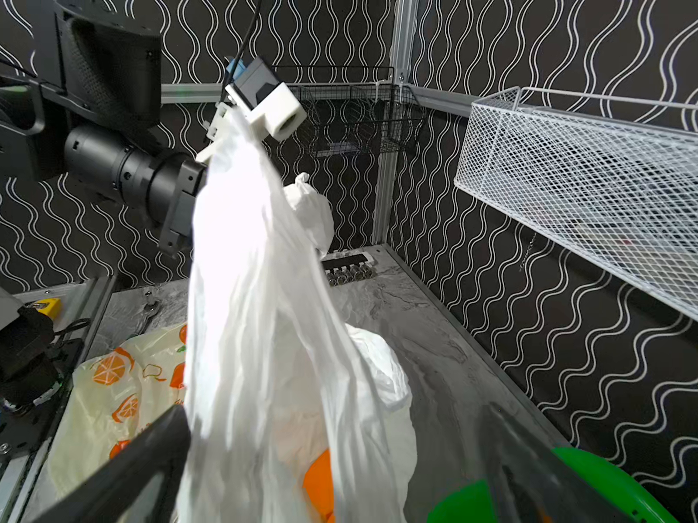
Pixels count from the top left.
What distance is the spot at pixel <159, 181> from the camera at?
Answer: That's 20.8cm.
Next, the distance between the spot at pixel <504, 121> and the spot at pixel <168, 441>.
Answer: Roughly 40.3cm.
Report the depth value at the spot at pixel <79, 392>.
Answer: Estimated at 42.9cm.
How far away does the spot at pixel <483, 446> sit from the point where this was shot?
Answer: Somewhere near 9.8cm.
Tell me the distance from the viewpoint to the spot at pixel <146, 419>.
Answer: About 42.6cm.
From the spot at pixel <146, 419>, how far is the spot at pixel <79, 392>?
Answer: Somewhere around 11.3cm.
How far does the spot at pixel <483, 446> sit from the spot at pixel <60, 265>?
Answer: Just about 88.8cm.
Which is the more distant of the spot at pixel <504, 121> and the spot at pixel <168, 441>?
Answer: The spot at pixel <504, 121> is the farther one.
